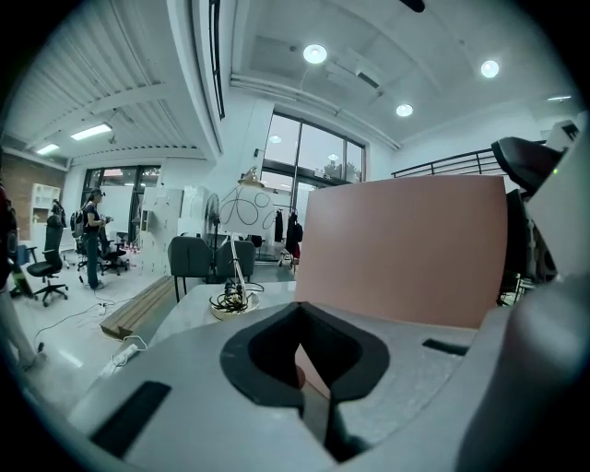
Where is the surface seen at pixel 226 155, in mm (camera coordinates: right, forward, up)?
(-1625, 2804, 1839)

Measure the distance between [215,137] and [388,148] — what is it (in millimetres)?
6121

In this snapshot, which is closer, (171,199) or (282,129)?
(171,199)

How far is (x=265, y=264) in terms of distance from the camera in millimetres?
3568

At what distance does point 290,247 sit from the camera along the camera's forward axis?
3.348 meters

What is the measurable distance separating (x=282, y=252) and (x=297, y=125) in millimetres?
3785

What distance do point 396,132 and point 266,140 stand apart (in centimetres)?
507.5

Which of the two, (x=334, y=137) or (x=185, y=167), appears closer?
(x=185, y=167)

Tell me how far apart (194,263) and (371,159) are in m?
5.656

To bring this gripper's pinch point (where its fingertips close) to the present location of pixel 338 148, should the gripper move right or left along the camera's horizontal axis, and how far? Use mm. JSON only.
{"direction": "right", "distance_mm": 1446}

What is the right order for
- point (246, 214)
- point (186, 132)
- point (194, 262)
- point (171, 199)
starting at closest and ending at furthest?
point (246, 214) < point (194, 262) < point (186, 132) < point (171, 199)

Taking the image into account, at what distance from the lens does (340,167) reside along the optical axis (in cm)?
424.9

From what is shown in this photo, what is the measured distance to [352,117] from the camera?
3493 millimetres

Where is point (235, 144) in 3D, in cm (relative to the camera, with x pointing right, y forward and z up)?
(-145.1, 285.6, 215.8)

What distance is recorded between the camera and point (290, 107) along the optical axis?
10.289 ft

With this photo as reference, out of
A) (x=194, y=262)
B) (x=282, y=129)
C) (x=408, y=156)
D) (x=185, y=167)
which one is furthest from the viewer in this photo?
(x=408, y=156)

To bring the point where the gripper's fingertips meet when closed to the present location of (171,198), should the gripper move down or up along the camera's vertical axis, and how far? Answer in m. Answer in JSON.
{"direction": "up", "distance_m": 0.742}

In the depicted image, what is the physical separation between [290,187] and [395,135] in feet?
16.281

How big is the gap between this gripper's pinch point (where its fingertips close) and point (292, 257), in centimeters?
319.0

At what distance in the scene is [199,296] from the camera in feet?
1.284

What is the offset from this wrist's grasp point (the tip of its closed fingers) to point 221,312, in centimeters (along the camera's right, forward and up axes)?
(-20.1, 20.0, -15.0)

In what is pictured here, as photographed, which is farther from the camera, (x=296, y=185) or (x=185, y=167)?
(x=296, y=185)

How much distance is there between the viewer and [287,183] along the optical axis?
3650 millimetres

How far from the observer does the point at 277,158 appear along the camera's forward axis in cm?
350.9

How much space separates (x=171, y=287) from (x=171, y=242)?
1.374m

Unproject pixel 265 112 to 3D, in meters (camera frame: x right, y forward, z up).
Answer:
(-0.813, 3.030, 3.284)

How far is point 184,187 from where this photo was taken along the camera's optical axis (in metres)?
2.278
